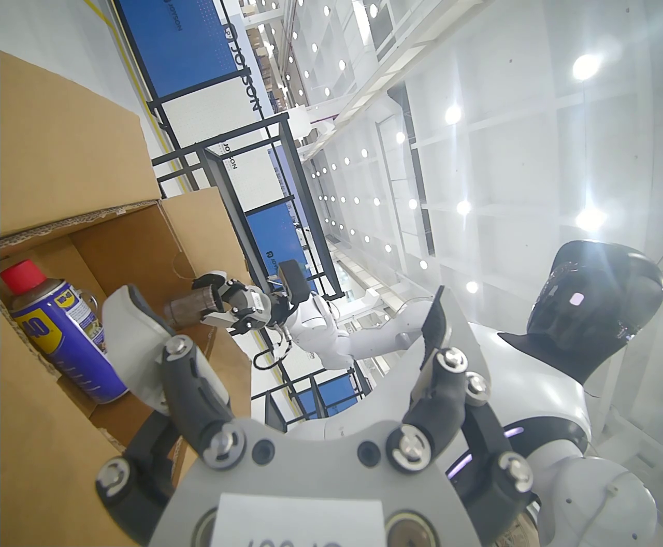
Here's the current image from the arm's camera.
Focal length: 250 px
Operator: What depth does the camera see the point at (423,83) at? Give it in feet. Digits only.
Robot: 15.0
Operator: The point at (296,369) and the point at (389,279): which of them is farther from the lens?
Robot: point at (389,279)
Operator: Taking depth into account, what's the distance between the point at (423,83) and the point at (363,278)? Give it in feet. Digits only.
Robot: 16.0
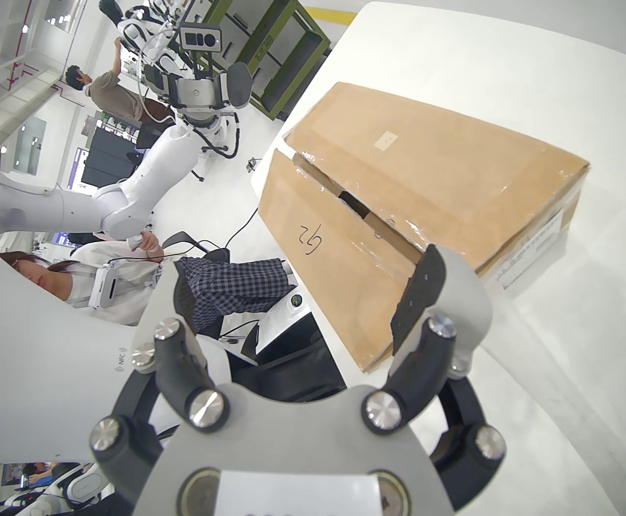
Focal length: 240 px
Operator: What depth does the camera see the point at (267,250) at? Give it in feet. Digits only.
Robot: 5.4
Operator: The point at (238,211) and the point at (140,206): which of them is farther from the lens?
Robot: point at (238,211)
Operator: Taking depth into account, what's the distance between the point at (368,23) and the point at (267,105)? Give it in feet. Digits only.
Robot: 4.9
